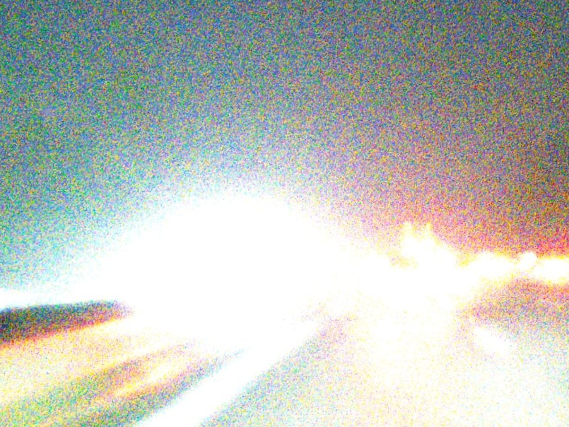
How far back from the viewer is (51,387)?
445 inches

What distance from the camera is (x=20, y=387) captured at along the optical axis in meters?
10.4

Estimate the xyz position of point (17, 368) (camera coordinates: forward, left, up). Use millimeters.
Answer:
(10346, 2336, -1307)

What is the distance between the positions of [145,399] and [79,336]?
1090 millimetres

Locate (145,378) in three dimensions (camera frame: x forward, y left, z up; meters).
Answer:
(14.50, 1.72, -1.97)

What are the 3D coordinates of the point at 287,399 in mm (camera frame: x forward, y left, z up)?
(12657, -35, -1959)

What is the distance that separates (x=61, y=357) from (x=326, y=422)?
112 inches

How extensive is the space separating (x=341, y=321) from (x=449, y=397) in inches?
646

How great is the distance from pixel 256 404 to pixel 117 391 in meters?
1.84

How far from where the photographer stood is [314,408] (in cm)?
1176

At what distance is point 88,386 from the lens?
40.5 feet

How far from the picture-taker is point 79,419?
11.1 metres

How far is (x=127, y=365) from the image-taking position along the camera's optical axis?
14.1 m

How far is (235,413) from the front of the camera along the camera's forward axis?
11.5 m

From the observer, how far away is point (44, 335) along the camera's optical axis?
11399 millimetres

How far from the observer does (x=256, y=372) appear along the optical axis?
15.9 m
